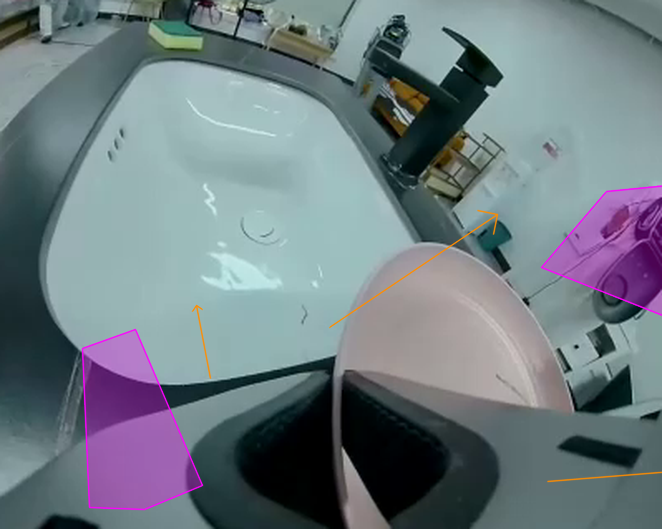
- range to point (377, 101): 9.3 ft.
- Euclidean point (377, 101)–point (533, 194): 7.1 ft.
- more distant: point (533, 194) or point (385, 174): Point (533, 194).
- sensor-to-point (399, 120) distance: 8.4 ft.
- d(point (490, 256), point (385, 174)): 8.2 ft.
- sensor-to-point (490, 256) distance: 7.4 ft.
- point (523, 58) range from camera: 5.8 ft.
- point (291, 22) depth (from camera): 8.1 ft.
